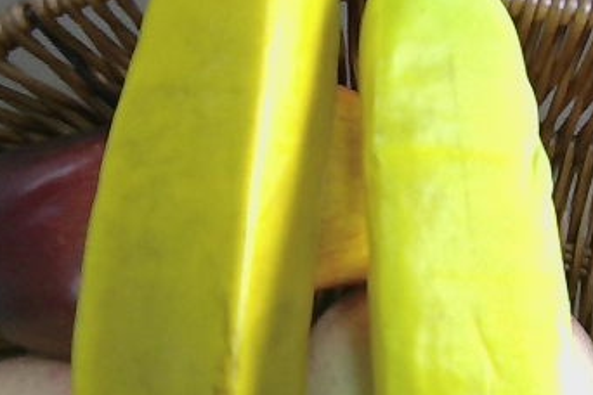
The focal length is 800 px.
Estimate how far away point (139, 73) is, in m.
0.148
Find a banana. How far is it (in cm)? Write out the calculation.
Position in the image: (189, 342)
Edges: (91, 225), (314, 234)
Apparent size = √((314 - 91)² + (234 - 225)²) = 223 px
True size ≈ 4.0 cm
Depth = focal length · true size / apparent size = 800 · 4.0 / 223 = 14.3 cm
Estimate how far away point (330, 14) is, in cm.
15.5
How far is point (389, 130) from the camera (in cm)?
12.6
